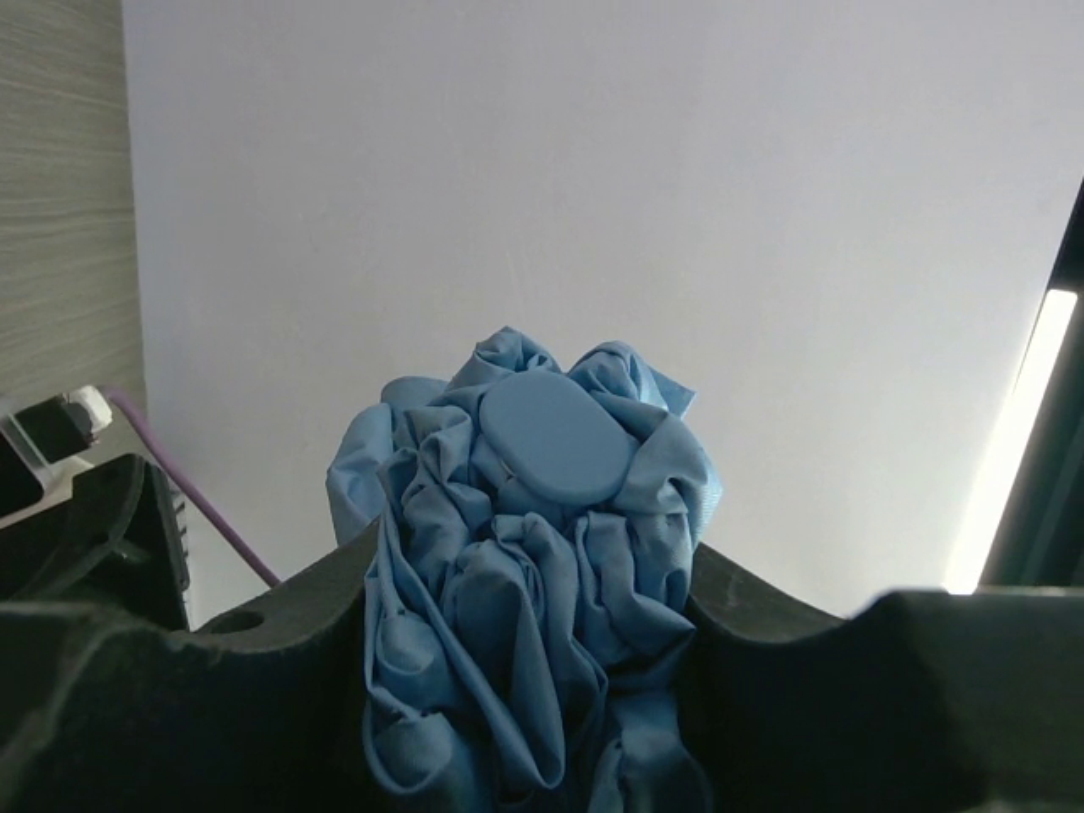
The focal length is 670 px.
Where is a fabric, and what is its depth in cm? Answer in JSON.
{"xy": [529, 634], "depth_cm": 7.0}
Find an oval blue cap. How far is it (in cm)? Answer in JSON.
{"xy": [551, 432], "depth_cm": 8.4}
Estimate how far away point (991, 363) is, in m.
0.73
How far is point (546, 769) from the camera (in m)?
0.07
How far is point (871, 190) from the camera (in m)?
0.66
